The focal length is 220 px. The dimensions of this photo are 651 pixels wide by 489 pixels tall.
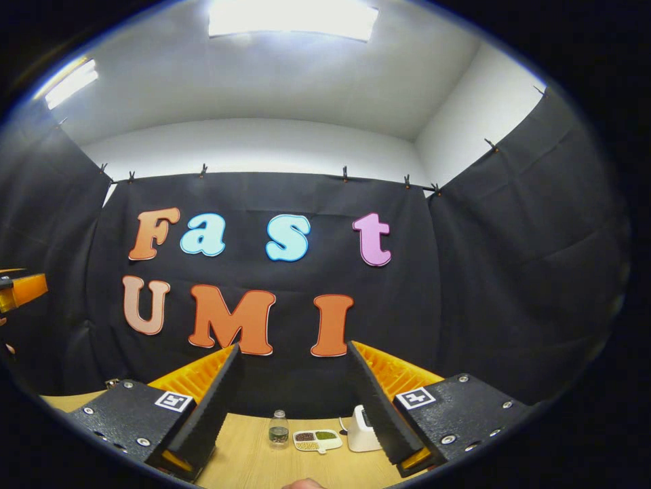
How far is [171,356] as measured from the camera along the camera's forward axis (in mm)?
589

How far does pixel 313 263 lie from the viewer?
2.657ft

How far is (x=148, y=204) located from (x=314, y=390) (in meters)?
1.157

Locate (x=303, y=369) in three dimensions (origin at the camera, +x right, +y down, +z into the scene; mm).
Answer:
(-61, 498, 675)

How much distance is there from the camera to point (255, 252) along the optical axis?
0.793 metres

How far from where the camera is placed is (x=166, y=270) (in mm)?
698

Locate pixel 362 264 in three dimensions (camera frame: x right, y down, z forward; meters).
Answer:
(0.144, 0.083, 0.847)

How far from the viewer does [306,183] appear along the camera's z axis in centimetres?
94.8

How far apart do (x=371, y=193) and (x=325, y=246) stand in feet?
1.227

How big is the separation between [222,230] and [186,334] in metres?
0.476

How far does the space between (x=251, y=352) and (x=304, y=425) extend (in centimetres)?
40.0

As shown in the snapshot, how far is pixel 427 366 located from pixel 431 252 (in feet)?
1.841

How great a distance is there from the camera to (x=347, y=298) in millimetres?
787

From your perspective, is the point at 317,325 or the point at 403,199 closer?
the point at 317,325

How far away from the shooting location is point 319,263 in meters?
0.810

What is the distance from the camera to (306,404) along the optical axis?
629 millimetres

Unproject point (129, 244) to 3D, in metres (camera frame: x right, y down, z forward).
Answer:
(-0.843, -0.026, 0.698)

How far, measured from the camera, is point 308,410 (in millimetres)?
621

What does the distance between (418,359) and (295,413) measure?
0.549 m
